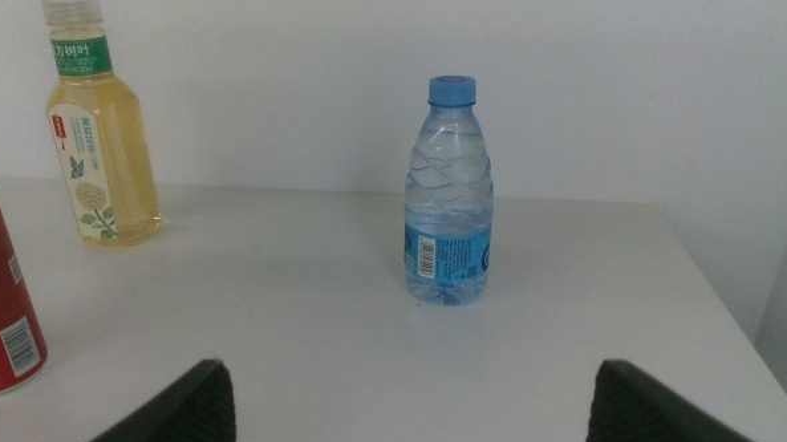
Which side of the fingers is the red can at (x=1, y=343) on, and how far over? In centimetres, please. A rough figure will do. Left by 23 centimetres
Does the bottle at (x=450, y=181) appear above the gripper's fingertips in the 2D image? Yes
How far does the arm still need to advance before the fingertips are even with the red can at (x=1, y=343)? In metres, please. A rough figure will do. 0.21 metres
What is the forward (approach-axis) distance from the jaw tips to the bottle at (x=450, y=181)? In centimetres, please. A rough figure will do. 30 centimetres
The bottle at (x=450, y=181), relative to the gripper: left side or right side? Right
